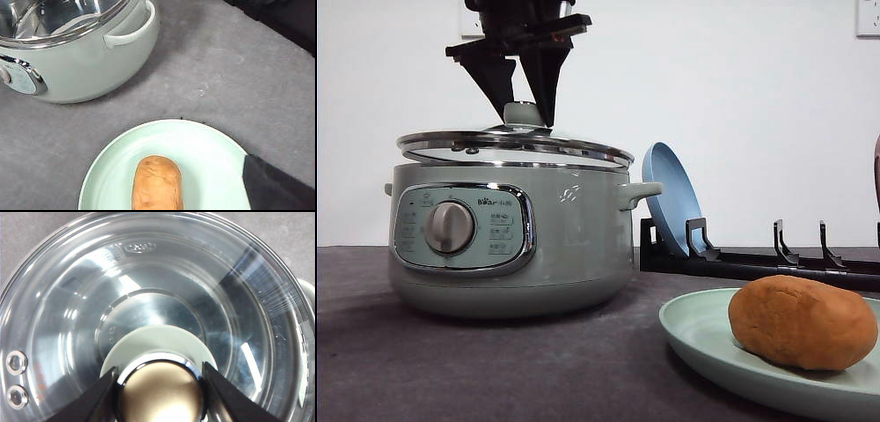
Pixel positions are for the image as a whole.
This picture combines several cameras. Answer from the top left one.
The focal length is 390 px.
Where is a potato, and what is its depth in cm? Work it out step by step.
Pixel: (157, 197)
Edges: (131, 199), (182, 199)
Span in the image = 182 - 131 = 51 px
Actual span ≈ 5.1 cm
Depth = focal length × actual span / span in the image = 390 × 5.1 / 51 = 39.0 cm
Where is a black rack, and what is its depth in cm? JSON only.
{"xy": [309, 7], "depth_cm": 54.2}
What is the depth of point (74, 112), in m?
0.543
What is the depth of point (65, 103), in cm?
53.0
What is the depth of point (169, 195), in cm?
39.4
